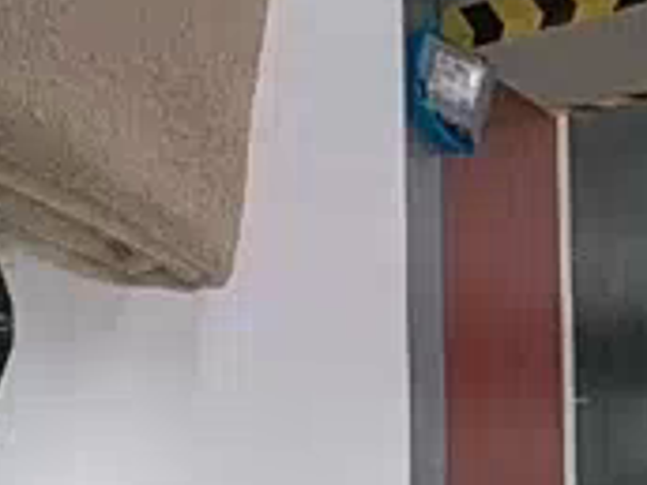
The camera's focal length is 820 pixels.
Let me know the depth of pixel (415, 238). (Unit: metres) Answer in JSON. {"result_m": 2.22}
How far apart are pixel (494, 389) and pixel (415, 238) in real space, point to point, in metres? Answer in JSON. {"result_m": 0.62}
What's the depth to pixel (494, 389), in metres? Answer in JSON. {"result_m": 2.52}
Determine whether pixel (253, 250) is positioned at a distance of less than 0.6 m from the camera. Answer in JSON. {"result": true}
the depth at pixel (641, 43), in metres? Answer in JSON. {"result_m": 2.31}
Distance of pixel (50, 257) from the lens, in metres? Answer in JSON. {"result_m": 0.28}
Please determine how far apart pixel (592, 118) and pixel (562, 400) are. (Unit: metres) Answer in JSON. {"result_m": 1.18}
